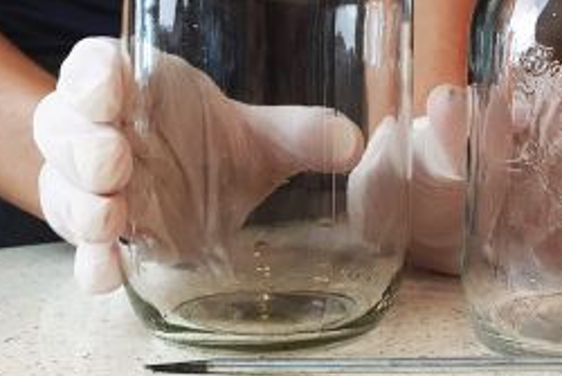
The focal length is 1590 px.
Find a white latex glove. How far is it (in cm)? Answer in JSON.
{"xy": [167, 158], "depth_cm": 46.4}
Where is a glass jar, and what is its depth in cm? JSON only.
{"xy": [266, 97], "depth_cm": 46.9}
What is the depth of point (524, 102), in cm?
45.7
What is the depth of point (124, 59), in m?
0.46
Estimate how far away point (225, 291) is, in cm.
46.1
